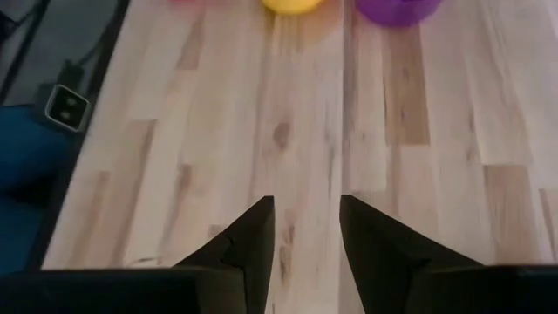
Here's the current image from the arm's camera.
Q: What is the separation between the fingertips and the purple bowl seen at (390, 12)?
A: 0.30 meters.
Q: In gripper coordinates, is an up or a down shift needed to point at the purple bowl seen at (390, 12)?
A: Up.
